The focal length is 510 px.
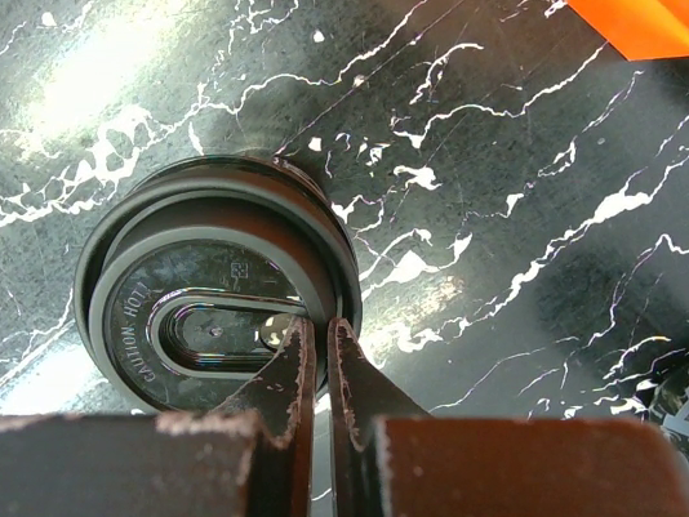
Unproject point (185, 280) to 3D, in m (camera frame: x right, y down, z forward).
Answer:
(-0.044, 0.006, 0.137)

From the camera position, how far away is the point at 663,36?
19.4 cm

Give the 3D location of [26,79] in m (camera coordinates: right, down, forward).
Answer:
(-0.154, -0.087, 0.237)

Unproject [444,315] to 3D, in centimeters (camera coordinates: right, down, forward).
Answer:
(5.4, 3.1, 27.8)

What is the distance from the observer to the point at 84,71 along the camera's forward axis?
0.236m

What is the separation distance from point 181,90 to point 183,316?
14.1cm

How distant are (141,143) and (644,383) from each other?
305 millimetres

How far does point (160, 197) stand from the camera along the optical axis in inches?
5.42

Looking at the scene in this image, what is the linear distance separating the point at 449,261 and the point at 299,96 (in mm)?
113

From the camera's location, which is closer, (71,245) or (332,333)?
(332,333)

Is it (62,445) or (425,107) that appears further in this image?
(425,107)

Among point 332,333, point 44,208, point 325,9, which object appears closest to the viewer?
point 332,333

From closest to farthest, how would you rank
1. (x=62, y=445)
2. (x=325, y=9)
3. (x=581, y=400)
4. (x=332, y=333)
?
(x=62, y=445)
(x=332, y=333)
(x=325, y=9)
(x=581, y=400)

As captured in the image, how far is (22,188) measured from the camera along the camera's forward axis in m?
0.255

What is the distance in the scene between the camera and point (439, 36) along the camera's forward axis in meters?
0.232

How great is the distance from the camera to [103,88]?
23.9 centimetres

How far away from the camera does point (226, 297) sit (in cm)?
13.8

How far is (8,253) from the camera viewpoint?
266 mm

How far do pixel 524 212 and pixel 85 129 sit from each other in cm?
22.4

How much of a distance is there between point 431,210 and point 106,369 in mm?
171

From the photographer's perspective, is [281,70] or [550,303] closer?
[281,70]

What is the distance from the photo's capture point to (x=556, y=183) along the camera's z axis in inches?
10.02

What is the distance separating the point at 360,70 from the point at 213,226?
0.460ft
